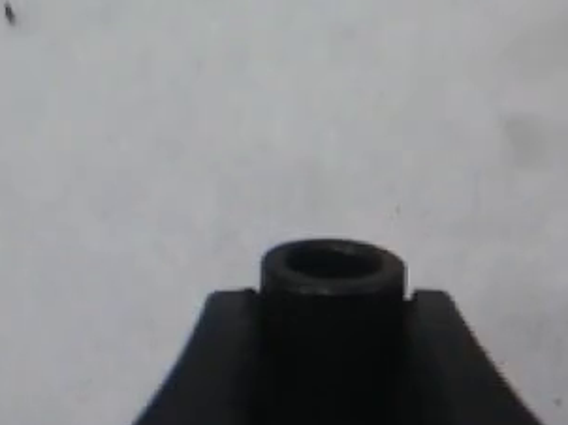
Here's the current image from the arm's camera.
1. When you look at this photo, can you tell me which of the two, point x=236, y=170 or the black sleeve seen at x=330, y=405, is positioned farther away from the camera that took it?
point x=236, y=170
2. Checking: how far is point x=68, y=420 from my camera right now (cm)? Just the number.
21.2
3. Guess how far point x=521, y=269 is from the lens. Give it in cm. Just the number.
19.3
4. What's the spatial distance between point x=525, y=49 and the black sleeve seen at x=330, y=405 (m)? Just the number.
0.115
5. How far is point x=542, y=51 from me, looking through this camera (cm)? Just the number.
19.6
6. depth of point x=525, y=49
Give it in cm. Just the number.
19.7
